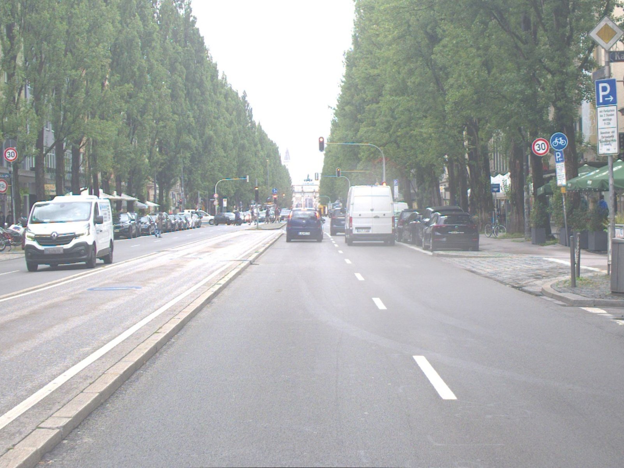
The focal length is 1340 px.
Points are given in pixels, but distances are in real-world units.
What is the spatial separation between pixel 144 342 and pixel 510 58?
38.3m

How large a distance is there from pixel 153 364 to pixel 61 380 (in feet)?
6.22

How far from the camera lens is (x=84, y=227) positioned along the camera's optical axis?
120 feet

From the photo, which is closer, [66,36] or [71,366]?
[71,366]

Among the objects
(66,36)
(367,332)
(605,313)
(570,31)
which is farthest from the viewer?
(66,36)

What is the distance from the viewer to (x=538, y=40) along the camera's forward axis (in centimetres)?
5033

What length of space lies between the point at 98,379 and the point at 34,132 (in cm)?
6020

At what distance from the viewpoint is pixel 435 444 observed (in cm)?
878

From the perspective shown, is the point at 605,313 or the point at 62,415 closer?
the point at 62,415

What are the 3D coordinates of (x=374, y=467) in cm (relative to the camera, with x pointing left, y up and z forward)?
(-37, -138, 794)

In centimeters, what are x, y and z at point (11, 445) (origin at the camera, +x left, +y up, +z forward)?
(182, -127, 806)

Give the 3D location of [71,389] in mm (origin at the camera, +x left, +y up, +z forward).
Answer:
(1914, -1227, 10611)

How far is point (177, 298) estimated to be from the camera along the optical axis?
2082 cm

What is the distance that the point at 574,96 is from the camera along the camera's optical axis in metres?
48.2

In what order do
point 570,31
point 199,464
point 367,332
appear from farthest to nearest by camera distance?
point 570,31, point 367,332, point 199,464

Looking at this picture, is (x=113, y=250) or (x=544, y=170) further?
(x=544, y=170)

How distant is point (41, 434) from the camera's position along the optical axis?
27.9 feet

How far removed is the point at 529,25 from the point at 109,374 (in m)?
51.5

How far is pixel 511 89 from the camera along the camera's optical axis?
2213 inches

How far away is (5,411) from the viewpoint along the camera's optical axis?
30.9ft

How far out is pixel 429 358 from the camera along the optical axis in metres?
13.6

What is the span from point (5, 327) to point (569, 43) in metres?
34.9

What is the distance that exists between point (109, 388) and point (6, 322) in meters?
6.49
